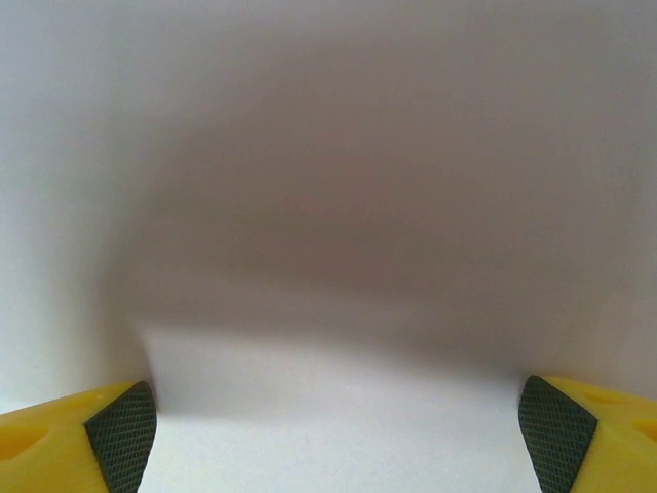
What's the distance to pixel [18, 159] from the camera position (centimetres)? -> Roughly 8.1 cm.
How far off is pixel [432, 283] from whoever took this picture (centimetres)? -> Roughly 8.8 cm.
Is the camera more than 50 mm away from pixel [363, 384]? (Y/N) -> Y.
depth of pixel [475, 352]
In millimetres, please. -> Roughly 93 mm.
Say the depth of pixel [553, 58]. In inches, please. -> Roughly 2.9 in.
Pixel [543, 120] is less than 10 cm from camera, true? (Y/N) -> Y.
